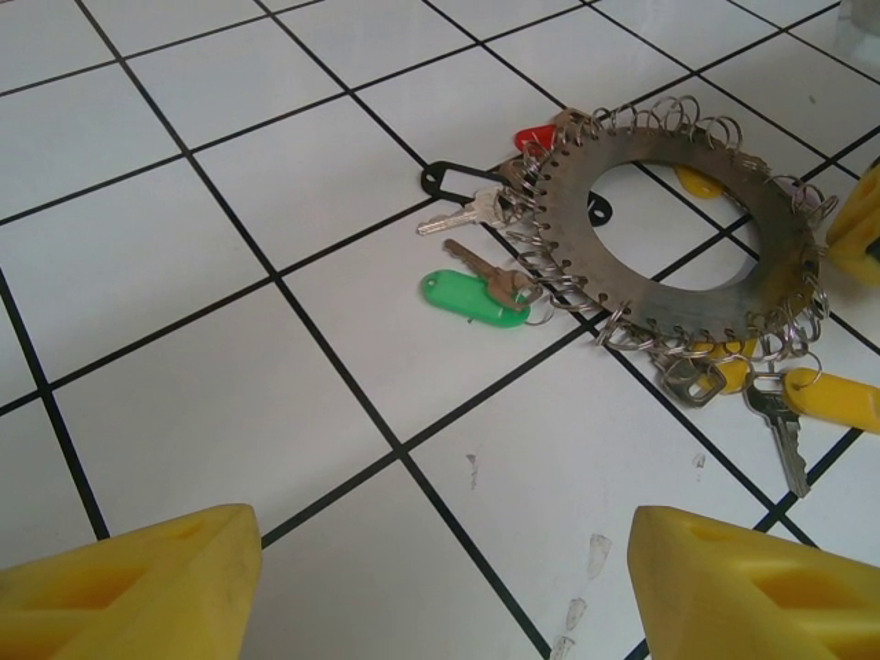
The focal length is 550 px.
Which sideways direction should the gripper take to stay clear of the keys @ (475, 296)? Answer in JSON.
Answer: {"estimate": "left"}
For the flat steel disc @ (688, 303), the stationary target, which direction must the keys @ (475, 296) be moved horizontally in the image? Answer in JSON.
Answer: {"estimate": "right"}
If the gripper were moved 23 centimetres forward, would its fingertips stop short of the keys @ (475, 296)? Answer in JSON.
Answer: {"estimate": false}
